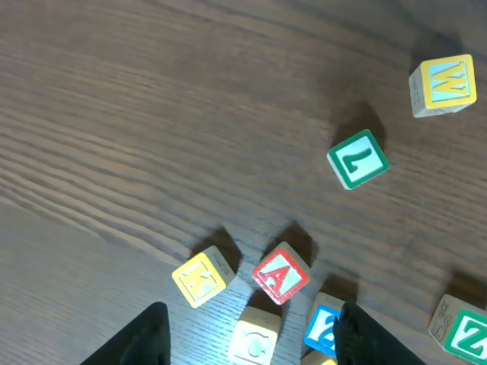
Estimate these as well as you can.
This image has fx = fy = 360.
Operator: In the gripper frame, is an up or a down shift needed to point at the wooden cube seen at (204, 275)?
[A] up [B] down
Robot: B
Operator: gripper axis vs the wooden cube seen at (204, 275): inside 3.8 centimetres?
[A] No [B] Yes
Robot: A
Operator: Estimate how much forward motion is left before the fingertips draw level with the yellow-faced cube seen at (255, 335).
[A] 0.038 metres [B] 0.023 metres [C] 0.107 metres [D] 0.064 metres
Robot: C
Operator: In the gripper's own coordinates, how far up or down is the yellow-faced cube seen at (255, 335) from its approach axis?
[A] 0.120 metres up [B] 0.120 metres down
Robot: B
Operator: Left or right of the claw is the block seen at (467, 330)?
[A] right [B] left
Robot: A
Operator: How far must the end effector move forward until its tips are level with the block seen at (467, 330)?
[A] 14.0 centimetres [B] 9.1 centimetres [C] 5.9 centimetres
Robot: B
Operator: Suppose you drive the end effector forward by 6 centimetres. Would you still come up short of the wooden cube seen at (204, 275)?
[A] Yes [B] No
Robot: A
